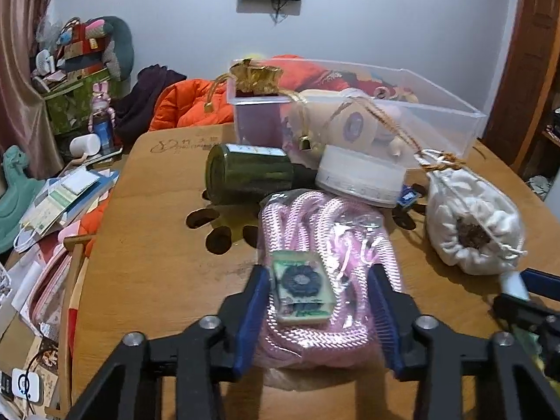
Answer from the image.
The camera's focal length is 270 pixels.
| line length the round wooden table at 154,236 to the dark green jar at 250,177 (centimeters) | 8.4 |
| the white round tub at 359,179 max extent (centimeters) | 6.0 |
